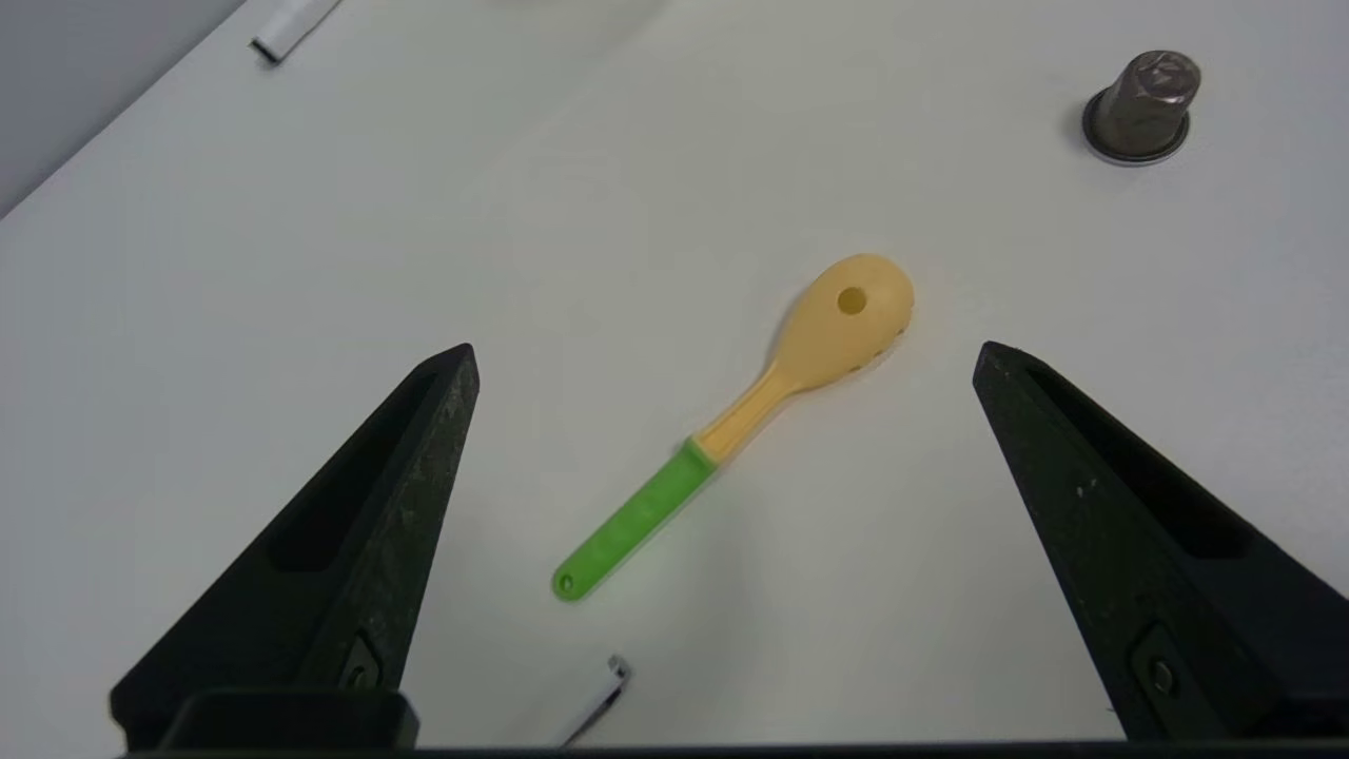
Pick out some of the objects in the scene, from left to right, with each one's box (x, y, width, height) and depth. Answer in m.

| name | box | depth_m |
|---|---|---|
| white marker | [498, 655, 133, 92] | 0.244 |
| wooden spoon green handle | [553, 440, 164, 161] | 0.250 |
| metal lug nut | [1082, 51, 118, 115] | 0.236 |

